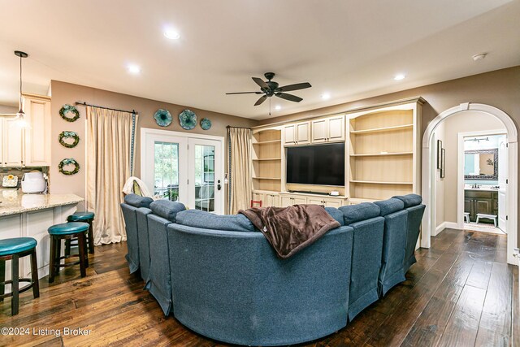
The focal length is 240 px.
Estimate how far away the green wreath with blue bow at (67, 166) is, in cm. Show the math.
Opposite edges: (57, 166), (79, 166)
Physical span ≈ 37.0 cm
Span in pixels = 79 − 57 = 22 px
Distance = focal length × physical span ÷ span in pixels = 240 × 37.0 ÷ 22 = 403.6 cm
